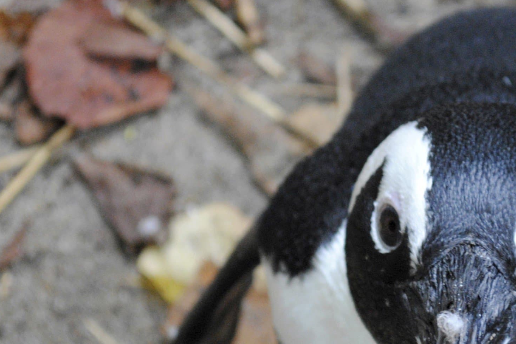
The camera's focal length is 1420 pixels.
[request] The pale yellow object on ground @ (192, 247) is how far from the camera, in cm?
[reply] 80.9 cm
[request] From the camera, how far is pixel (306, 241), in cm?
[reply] 59.5 cm
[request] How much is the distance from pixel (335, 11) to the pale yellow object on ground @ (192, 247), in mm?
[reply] 192 mm
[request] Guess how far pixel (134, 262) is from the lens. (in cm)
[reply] 81.2 cm
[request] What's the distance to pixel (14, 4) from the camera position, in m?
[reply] 0.863 m
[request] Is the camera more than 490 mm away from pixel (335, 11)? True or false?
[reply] true
